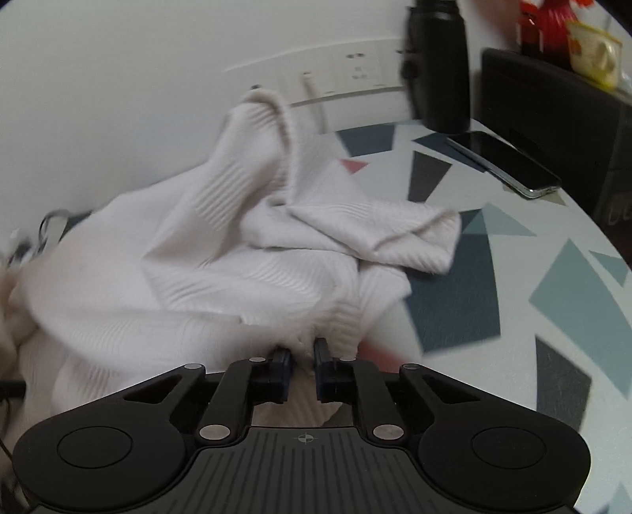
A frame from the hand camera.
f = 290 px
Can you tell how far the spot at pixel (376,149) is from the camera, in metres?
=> 0.389 m
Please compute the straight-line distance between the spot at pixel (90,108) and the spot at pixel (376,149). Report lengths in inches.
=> 20.8 in
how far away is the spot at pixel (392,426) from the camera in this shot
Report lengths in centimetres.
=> 5.8 cm
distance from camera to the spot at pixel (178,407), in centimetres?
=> 6.5 cm
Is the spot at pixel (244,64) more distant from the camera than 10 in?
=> yes
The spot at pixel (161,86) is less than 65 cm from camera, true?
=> yes
